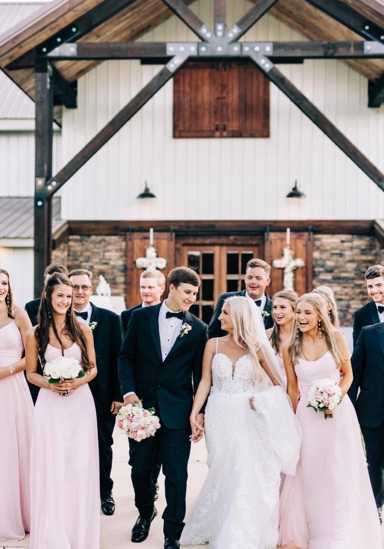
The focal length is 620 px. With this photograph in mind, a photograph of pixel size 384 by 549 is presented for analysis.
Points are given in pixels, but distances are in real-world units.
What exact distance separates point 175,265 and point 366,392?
21.2 feet

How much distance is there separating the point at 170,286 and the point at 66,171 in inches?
194

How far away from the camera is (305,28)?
10852 millimetres

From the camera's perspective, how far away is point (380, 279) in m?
5.38

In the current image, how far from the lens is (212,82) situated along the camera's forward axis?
1109 cm

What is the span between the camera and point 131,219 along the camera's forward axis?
11.1 metres

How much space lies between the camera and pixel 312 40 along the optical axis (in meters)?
11.2

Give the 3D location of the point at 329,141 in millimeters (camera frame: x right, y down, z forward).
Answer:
(2427, -2338, 11008)

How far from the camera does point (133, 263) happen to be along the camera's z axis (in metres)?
11.1

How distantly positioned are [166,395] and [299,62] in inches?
313

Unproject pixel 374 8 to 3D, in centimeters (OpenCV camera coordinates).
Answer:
(246, -360, 845)

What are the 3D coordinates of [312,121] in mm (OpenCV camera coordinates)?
(1727, -2178, 8914)

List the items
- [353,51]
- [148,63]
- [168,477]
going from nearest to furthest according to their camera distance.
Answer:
[168,477]
[353,51]
[148,63]

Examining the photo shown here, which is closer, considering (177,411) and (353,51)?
(177,411)

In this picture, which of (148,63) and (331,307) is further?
(148,63)

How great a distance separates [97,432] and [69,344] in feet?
3.36

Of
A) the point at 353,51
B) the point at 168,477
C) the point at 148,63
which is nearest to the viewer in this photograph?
the point at 168,477

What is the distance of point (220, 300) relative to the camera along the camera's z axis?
585 cm

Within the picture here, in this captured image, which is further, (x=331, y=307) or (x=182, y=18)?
(x=182, y=18)

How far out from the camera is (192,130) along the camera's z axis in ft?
36.3

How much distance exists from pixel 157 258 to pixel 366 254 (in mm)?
3678

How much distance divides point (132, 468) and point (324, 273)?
282 inches

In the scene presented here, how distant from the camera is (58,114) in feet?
37.5
